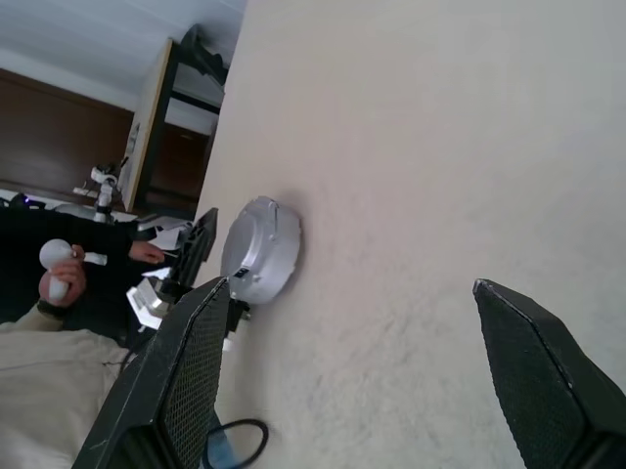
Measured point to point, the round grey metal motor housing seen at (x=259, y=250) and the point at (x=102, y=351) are 29.3 inches apart.
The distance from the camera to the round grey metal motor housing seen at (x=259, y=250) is 12.4 inches.
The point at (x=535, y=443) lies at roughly 2.9 inches from the camera.
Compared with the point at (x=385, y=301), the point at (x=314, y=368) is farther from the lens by 1.8 inches.
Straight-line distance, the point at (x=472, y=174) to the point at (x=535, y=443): 5.2 inches.
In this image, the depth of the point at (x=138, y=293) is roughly 14.7 inches.
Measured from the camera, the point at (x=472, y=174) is 7.1 inches away.
